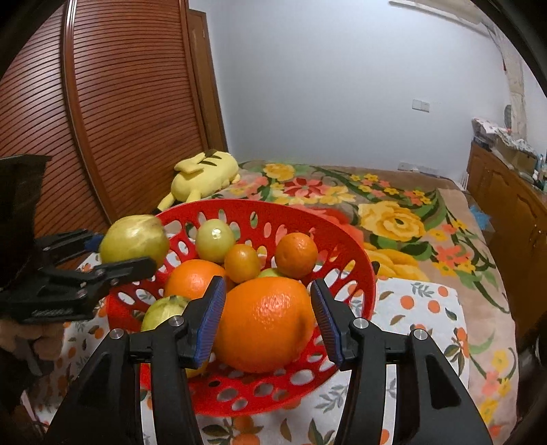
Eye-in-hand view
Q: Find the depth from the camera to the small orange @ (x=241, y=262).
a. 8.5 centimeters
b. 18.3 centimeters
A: b.
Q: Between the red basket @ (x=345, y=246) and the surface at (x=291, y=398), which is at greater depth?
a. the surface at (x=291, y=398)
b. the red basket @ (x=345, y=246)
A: b.
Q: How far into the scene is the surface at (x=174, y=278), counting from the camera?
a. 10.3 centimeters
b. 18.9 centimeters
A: b.
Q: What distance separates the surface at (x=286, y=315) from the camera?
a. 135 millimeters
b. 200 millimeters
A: a.
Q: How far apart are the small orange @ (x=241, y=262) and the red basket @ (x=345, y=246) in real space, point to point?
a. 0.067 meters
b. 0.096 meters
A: b.
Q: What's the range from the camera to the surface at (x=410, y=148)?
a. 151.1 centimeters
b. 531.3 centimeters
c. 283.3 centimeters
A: a.
